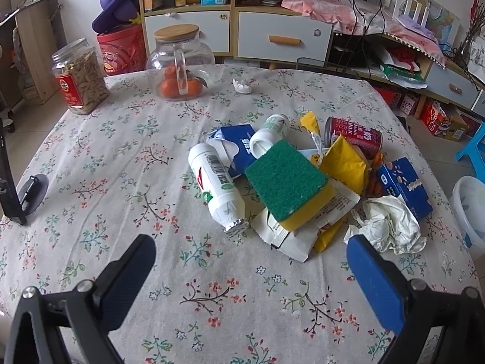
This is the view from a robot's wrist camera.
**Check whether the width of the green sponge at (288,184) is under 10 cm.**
yes

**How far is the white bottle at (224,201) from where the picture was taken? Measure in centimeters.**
approx. 22.7 cm

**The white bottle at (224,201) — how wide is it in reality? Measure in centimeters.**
approx. 3.6 cm

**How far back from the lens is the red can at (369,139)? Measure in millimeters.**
approx. 297 mm

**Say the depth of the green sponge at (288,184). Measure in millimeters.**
approx. 209 mm

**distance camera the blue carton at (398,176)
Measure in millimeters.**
approx. 261 mm

